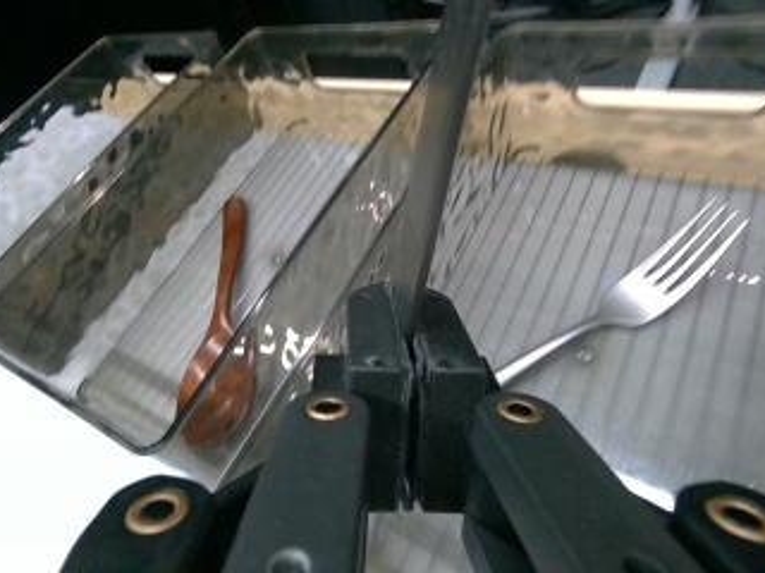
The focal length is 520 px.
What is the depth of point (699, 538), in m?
0.053
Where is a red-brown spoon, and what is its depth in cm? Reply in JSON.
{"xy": [225, 359], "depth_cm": 19.1}
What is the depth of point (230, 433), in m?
0.206
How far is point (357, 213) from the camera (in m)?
0.241
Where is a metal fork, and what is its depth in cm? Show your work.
Position in the image: (661, 287)
Endpoints: (612, 287), (642, 325)
Size in the image = √((642 − 612)² + (325 − 287)²) = 48 px
Physical size ≈ 2.2 cm
Distance = focal length × physical size / size in the image = 520 × 2.2 / 48 = 23.8 cm
